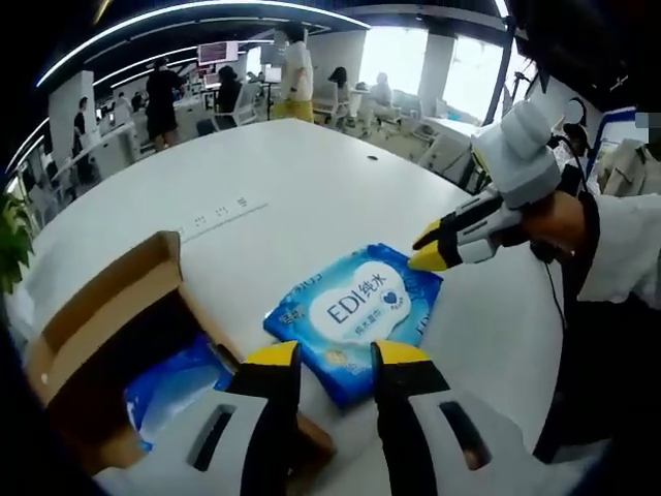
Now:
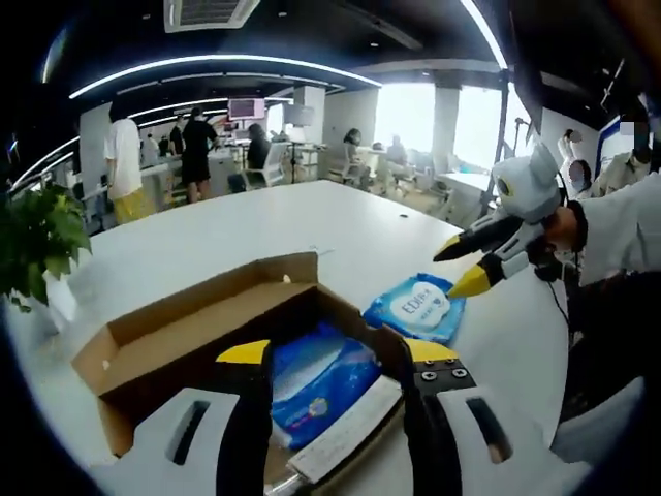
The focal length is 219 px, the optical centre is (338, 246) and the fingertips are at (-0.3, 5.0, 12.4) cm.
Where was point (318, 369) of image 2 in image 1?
[186, 408]
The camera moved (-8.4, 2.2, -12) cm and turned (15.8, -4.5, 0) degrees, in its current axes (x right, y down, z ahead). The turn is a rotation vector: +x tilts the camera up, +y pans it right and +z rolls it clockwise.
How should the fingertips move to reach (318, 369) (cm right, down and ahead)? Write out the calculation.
Match in image 1: (186, 408)
Lens distortion: too large to triangulate
Depth ~ 18.6 cm
Right of the camera ~ -1.9 cm
Down from the camera ~ 11.8 cm
Offset = (right, down, depth) - fingertips = (-1.9, 11.8, 18.6) - (-0.3, 5.0, 12.4) = (-1.6, 6.8, 6.2) cm
Between the fingers? no
